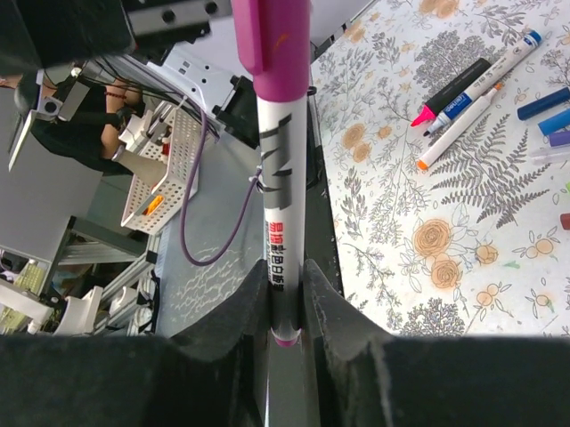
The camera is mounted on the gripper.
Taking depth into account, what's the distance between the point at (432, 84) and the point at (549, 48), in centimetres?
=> 12.5
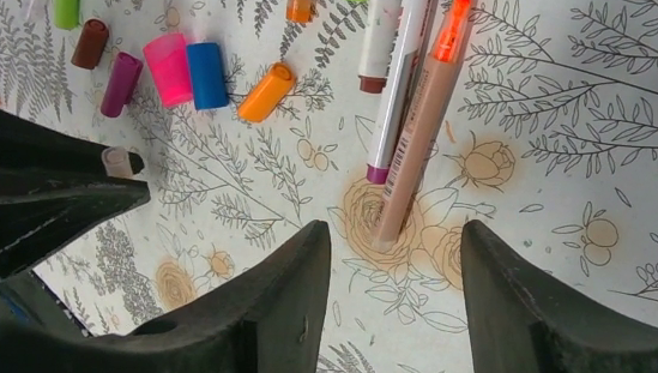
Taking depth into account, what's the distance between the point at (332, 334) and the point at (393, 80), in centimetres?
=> 13.0
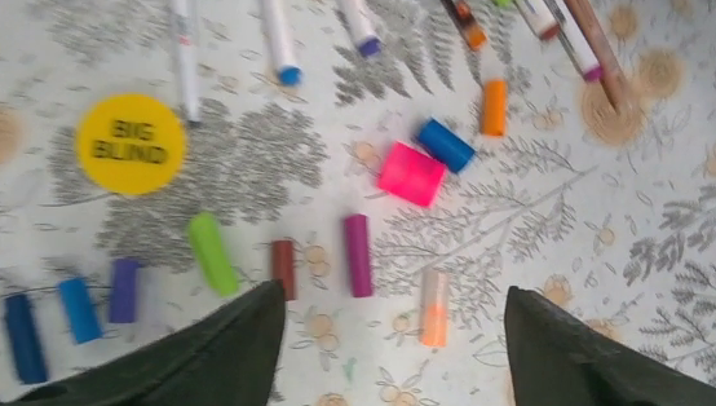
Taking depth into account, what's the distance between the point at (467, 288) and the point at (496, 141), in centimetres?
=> 8.5
